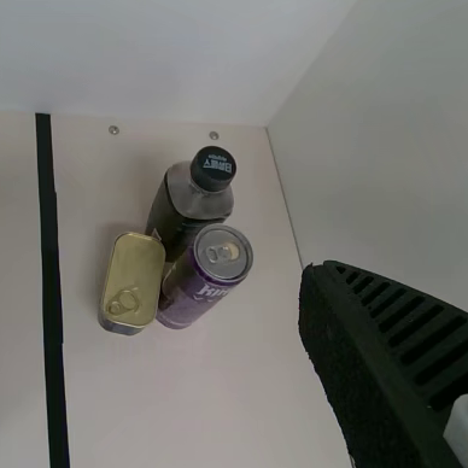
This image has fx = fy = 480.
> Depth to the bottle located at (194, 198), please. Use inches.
Roughly 17.6 in from the viewpoint.
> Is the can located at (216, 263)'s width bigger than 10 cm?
No
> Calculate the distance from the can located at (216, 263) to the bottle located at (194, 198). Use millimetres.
Just about 77 mm.
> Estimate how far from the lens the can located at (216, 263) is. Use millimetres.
Around 400 mm.
